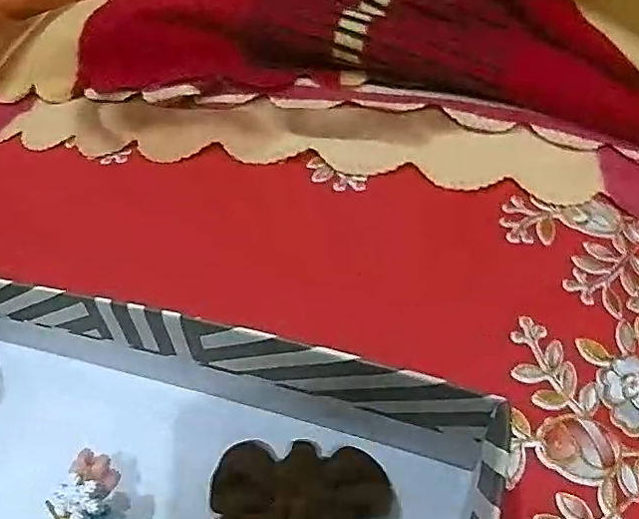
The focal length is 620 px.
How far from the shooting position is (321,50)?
10.66 inches

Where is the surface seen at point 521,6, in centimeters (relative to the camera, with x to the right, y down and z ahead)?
(10.0, -12.7, 27.1)

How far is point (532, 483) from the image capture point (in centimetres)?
15.3

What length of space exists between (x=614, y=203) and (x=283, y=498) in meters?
0.17

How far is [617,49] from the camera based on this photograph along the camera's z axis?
0.25m

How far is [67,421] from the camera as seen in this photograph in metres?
0.17

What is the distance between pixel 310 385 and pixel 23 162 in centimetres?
19.9

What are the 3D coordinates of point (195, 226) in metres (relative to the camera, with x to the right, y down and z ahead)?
(-0.045, -0.013, 0.227)

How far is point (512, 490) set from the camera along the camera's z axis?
0.15m

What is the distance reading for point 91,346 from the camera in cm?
17.5

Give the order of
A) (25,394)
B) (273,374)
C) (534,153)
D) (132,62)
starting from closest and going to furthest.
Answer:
1. (273,374)
2. (25,394)
3. (534,153)
4. (132,62)

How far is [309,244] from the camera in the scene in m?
0.22

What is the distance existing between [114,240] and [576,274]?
0.553 ft

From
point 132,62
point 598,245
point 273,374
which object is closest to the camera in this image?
point 273,374

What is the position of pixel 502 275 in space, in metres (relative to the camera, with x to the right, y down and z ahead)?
(0.062, 0.003, 0.202)

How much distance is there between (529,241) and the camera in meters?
0.21

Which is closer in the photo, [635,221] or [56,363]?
[56,363]

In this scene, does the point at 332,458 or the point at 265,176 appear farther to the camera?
the point at 265,176

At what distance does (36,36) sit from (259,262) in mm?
210

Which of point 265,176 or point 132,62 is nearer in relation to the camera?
point 265,176

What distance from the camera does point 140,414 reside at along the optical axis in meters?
0.17

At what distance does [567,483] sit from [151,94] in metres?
0.24

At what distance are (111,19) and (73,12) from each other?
0.03m
